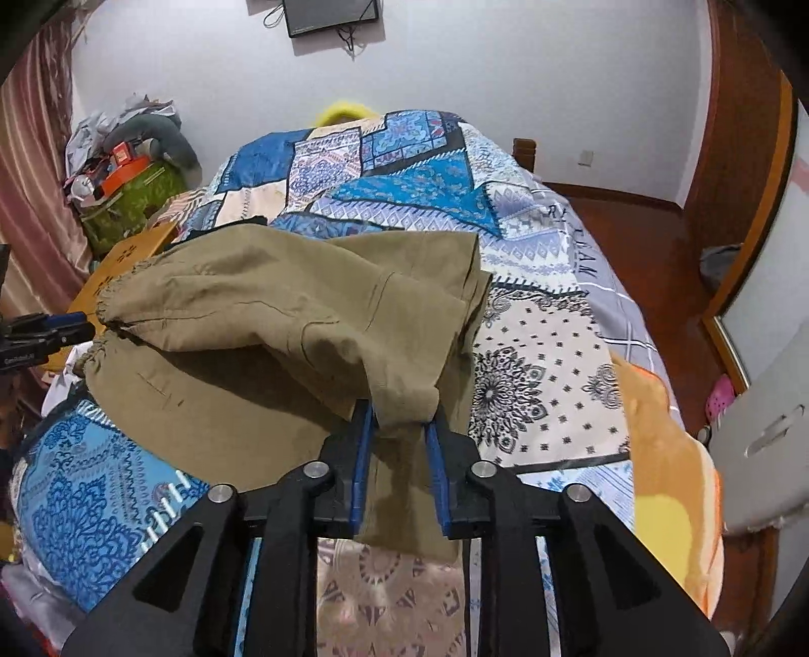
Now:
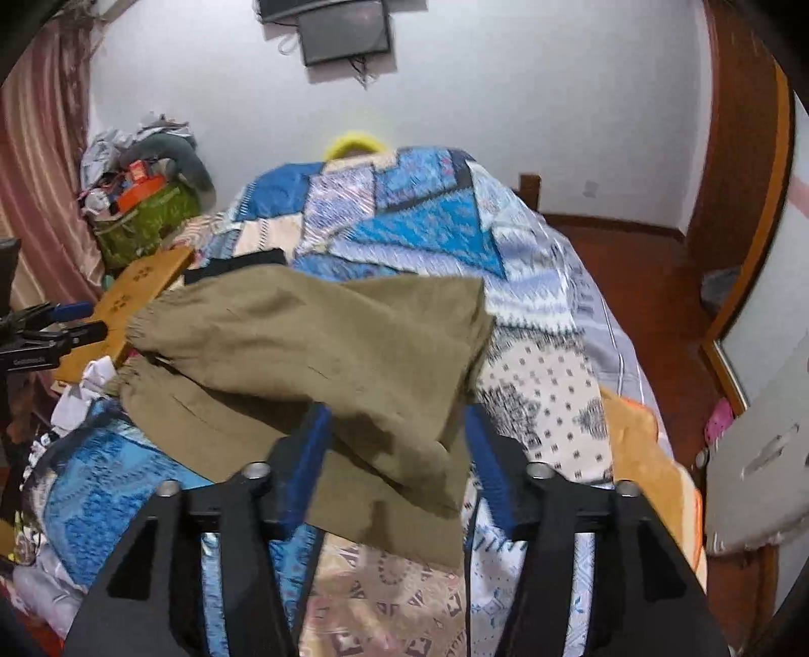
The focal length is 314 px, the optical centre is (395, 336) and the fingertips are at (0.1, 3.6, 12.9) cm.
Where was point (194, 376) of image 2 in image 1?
[154, 341]
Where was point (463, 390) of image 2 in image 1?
[457, 352]
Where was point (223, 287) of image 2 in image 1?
[194, 248]
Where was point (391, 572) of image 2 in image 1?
[375, 569]
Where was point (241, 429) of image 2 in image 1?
[202, 399]
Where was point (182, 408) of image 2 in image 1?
[142, 381]
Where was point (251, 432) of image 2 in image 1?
[212, 401]
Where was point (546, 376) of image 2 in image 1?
[550, 339]
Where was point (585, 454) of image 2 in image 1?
[597, 426]
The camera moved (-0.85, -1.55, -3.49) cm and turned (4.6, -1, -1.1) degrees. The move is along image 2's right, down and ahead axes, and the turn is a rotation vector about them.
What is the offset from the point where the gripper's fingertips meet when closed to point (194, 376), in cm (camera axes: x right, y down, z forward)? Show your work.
In image 1: (154, 341)
Lens distortion: too large to triangulate
Depth by eye ≈ 22.1 cm
Right of the camera ≈ -16.7 cm
Down from the camera ≈ 3.3 cm
Offset = (right, down, depth) - fingertips = (-16.7, 3.3, 22.1) - (0.1, 3.6, 12.9) = (-16.8, -0.3, 9.2) cm
Between the fingers? no
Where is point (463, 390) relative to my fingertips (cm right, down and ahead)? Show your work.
In image 1: (457, 352)
Lens distortion: small
With the camera's turn undone = (457, 352) rotated by (-4.6, 1, 1.1) degrees = (463, 379)
Shift in y = 379 - 390 = -11 px
Pixels from centre = 379 - 336 = 43 px
Depth = (focal length * move down - pixels from centre * move ahead) / shift = (314 * (-1.55) - 43 * (-3.49)) / (-11) = (-486.7 - (-150.07)) / (-11) = -336.63 / (-11) = 30.6 cm
Right of the camera ≈ 6.8 cm
Down from the camera ≈ 5.4 cm
Offset = (right, down, depth) - fingertips = (6.8, 5.4, 30.6) - (0.1, 3.6, 12.9) = (6.7, 1.8, 17.7) cm
Between the fingers? no
